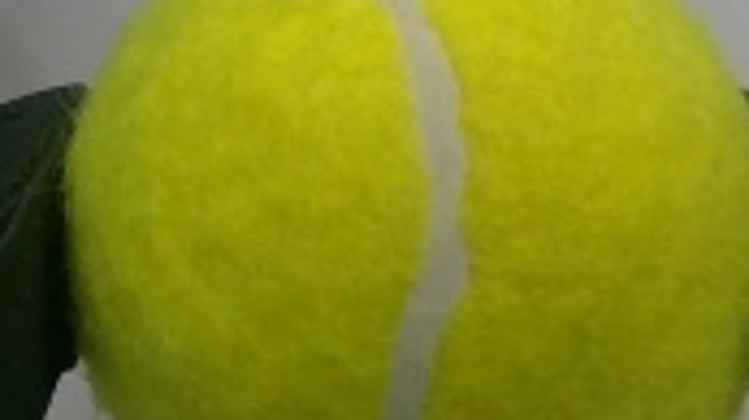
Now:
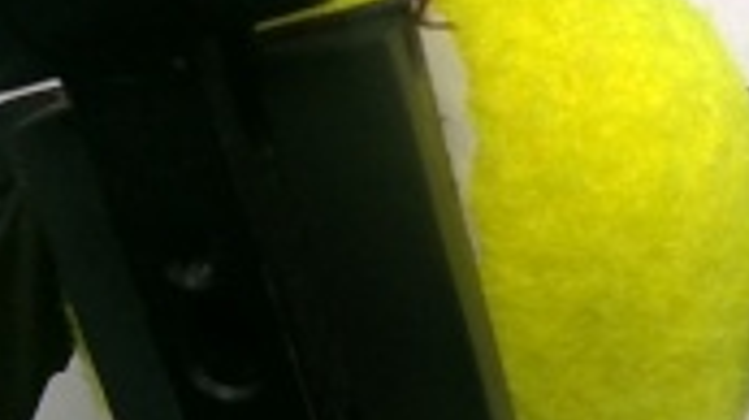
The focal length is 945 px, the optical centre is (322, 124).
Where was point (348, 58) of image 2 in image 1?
moved
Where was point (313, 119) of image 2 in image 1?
moved
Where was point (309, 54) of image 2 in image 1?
moved
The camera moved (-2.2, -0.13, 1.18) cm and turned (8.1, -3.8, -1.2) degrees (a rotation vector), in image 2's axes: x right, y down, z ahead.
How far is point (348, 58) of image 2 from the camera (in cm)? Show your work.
Match in image 1: it moved, so can't triangulate
Depth ≈ 4.9 cm
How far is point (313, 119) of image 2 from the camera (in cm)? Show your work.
Match in image 1: it moved, so can't triangulate
Depth ≈ 4.9 cm
